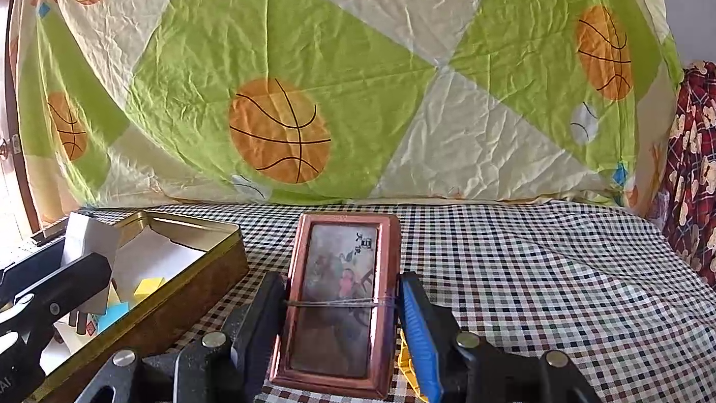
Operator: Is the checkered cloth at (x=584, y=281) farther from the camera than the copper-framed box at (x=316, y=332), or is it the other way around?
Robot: The checkered cloth
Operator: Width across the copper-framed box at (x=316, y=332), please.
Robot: 3.9 cm
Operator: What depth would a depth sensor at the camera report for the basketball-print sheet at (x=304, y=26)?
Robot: 39.0 cm
